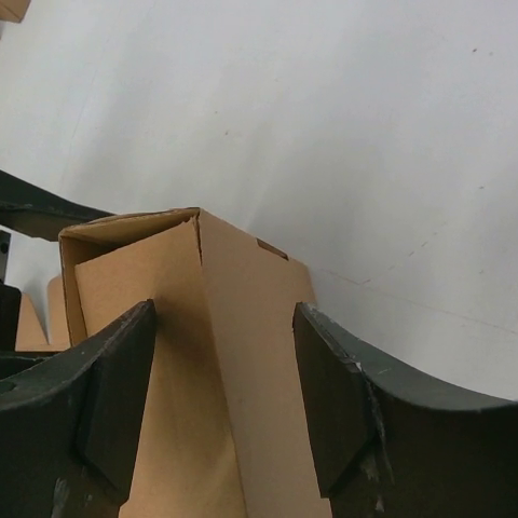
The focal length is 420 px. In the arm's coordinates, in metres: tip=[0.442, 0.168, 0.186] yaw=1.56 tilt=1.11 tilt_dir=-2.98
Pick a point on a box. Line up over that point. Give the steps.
Box: pixel (226, 450)
Going straight down, the gripper lands at: (223, 309)
Gap right in the image ≈ 0.002 m
Gap up in the image ≈ -0.045 m
Image right, in the arm's axes = (cos(yaw), sin(yaw)) = (cos(1.56), sin(1.56)) = (0.011, 1.000)
Image up, in the arm's axes = (-sin(yaw), cos(yaw)) = (-1.000, 0.011)
Move = gap right × image right + gap up × image up = 0.002 × (0.011, 1.000) + (-0.045) × (-1.000, 0.011) = (0.045, 0.002) m
Goal = tip + move = (0.442, 0.168) + (0.045, 0.002) = (0.487, 0.170) m
Length of the move = √(0.045² + 0.002²) = 0.045 m
Lined up before the move (within 0.02 m)? 0.045 ≥ 0.02, so no
